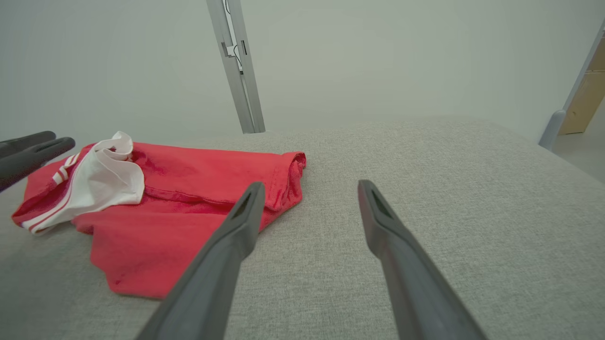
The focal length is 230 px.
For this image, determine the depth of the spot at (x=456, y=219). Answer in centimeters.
Roughly 22 cm from the viewpoint.
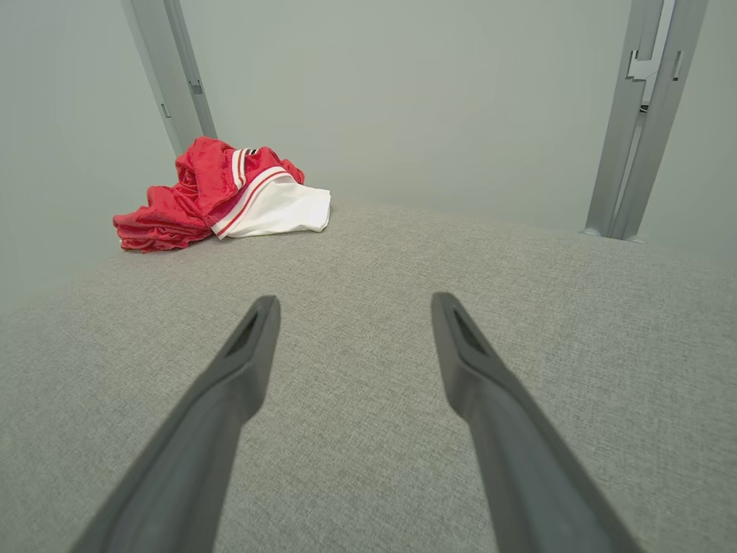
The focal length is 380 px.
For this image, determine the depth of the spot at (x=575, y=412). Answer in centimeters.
Roughly 21 cm from the viewpoint.
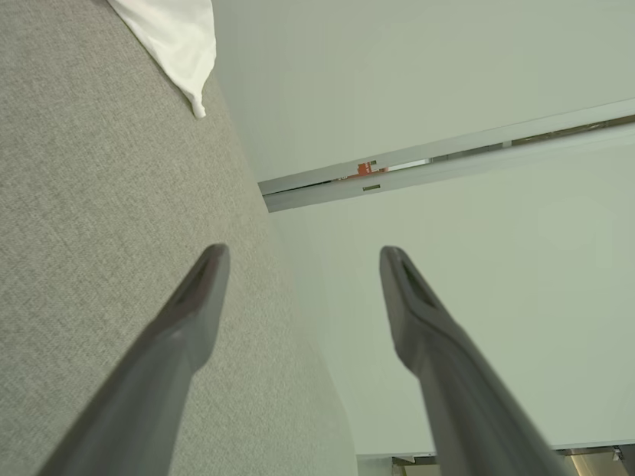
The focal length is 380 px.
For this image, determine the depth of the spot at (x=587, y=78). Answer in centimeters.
Roughly 62 cm from the viewpoint.
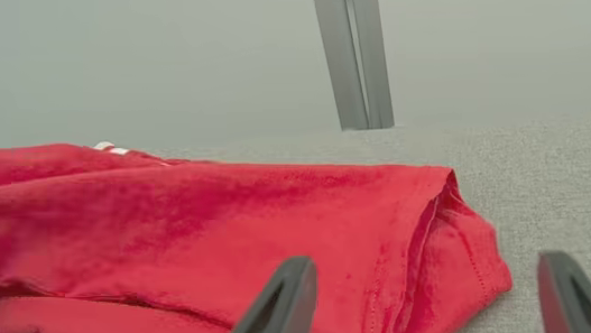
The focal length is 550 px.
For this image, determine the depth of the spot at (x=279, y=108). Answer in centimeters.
Roughly 78 cm from the viewpoint.
